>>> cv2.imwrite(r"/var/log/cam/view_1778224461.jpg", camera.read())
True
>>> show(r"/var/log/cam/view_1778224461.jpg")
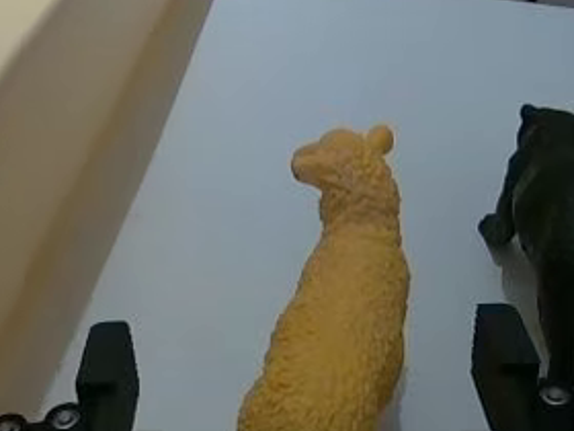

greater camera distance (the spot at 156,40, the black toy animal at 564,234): the spot at 156,40
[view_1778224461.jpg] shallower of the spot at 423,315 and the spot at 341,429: the spot at 341,429
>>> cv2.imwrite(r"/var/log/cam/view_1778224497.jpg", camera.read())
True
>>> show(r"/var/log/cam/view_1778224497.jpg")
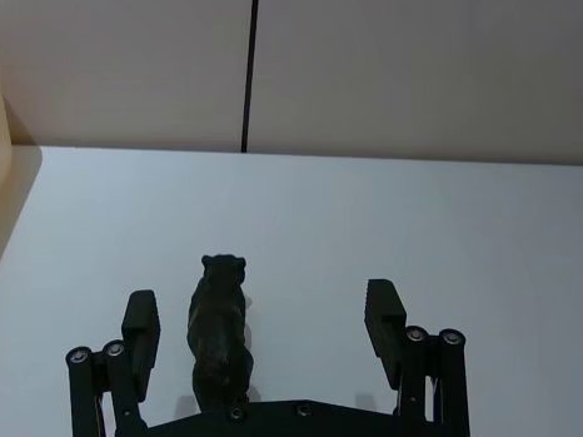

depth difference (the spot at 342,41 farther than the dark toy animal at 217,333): 14 cm
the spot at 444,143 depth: 42 cm
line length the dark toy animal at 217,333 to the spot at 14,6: 26 cm
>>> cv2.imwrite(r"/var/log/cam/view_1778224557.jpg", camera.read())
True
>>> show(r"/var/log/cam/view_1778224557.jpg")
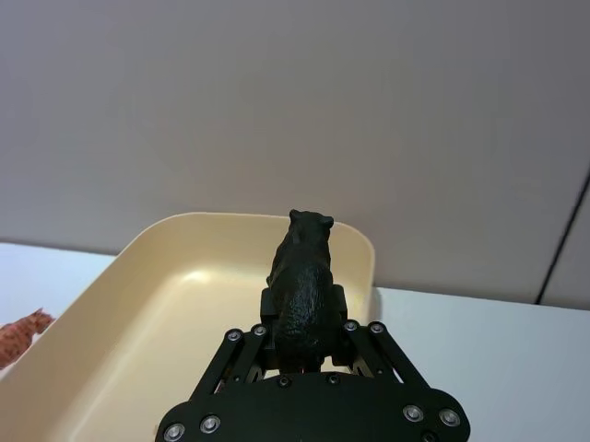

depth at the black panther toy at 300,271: 16 cm
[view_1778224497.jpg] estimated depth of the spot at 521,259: 36 cm
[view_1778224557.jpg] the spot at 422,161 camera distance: 29 cm
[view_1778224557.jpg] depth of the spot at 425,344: 33 cm
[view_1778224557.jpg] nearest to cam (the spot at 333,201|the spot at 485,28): the spot at 485,28
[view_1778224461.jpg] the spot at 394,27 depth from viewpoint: 36 cm
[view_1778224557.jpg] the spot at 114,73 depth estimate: 30 cm
